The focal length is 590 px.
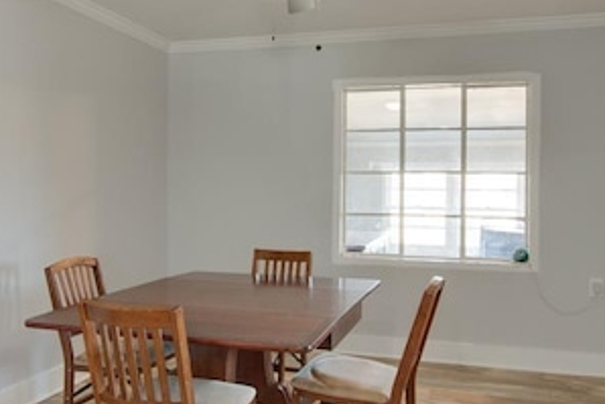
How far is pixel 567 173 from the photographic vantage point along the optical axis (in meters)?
4.11

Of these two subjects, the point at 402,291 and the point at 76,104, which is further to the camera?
the point at 402,291

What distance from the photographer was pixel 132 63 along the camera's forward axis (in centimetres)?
429

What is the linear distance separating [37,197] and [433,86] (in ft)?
9.22

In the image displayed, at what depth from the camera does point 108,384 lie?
1.97m

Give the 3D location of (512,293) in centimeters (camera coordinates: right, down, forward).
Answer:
(146, 64, 419)

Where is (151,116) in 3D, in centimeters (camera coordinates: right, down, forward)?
(-119, -67, 455)

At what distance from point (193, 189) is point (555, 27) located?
2916 mm

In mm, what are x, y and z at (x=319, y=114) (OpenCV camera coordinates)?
(124, -669, 4519)

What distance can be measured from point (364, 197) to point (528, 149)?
47.5 inches

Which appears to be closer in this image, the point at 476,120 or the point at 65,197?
the point at 65,197

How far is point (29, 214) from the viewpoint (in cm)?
328

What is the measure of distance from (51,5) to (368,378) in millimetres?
2788

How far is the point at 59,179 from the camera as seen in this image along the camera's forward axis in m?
3.53

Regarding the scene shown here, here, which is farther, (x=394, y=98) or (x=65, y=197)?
(x=394, y=98)

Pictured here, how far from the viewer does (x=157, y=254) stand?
4670 millimetres

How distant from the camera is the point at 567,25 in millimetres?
4056

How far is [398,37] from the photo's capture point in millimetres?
4355

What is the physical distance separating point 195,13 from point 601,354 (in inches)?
142

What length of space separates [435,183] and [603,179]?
3.61ft

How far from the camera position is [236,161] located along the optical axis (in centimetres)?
469
